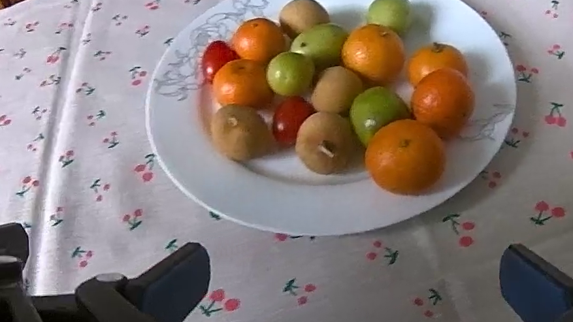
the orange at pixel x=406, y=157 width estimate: 0.035 metres.
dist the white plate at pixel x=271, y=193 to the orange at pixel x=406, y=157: 0.066 metres.
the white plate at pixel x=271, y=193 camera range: 0.222 metres.
